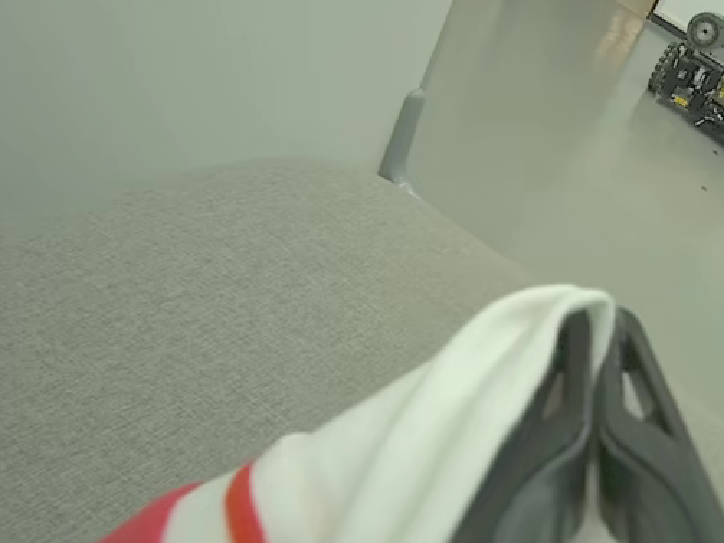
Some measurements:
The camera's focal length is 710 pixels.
What's the z-distance of the spot at pixel x=511, y=49 from the camera?
1. 238.5cm 2. 479.6cm 3. 118.6cm
1. 238.5cm
If you measured straight from the spot at pixel x=53, y=222 to the spot at pixel x=62, y=167 with a ruler, what would you get?
1. 61.6cm 2. 37.7cm
2. 37.7cm
Would you say the spot at pixel x=294, y=115 or the spot at pixel x=62, y=167 is farther from the camera?
1. the spot at pixel x=294, y=115 2. the spot at pixel x=62, y=167
1. the spot at pixel x=294, y=115
How do the spot at pixel x=651, y=138 and the spot at pixel x=285, y=306 compare, which is closer to the camera?
1. the spot at pixel x=651, y=138 2. the spot at pixel x=285, y=306
2. the spot at pixel x=285, y=306
Please compute the straight-line distance between the spot at pixel x=294, y=115 and the spot at pixel x=511, y=49.
1. 97.0cm 2. 263.8cm 3. 434.9cm 4. 160.0cm
4. 160.0cm
What is the distance between the camera and the spot at pixel x=53, y=222?
1. 46.1cm 2. 87.6cm 3. 24.3cm 4. 166.3cm
1. 46.1cm
